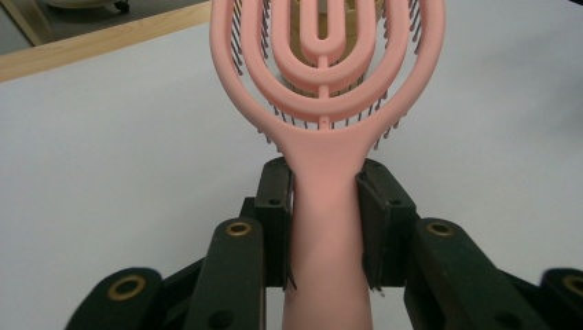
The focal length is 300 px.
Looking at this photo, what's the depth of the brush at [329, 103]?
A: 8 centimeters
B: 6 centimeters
A: 8 centimeters
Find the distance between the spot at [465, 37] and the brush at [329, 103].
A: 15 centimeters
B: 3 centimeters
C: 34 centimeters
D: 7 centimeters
C: 34 centimeters
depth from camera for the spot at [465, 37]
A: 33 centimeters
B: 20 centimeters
A: 33 centimeters
